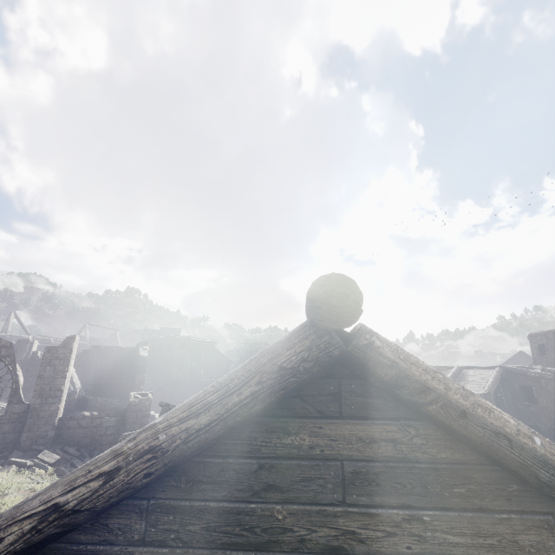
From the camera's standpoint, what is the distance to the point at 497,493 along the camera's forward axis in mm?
2043

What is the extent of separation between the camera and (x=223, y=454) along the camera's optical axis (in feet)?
7.17

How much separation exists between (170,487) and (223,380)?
2.97 ft

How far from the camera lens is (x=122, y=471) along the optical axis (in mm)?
2049

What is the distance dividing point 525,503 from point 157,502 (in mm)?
2737

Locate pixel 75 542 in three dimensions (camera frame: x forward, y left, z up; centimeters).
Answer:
(210, 152, -200)

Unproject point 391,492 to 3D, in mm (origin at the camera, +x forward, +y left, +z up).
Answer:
(2074, -852, -1611)

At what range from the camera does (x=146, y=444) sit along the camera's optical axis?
82.4 inches

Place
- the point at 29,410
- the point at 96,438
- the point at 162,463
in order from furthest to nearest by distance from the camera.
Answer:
the point at 96,438 > the point at 29,410 > the point at 162,463

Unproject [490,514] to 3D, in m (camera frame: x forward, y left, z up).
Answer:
(2.02, -1.55, -1.72)

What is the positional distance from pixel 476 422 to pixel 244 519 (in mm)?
1859

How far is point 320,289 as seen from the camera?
2.15 metres

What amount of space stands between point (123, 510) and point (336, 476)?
1.65 m

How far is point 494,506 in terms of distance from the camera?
6.64ft

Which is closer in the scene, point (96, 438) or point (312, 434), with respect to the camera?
point (312, 434)

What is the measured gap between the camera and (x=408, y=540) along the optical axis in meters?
2.00

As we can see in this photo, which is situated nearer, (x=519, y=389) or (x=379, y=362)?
(x=379, y=362)

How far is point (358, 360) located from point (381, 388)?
1.04ft

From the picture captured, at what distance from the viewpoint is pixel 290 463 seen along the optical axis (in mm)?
2150

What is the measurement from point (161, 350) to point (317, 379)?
42.0 meters

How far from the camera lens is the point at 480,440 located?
202 cm

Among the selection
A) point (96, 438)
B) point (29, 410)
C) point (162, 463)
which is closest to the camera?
point (162, 463)
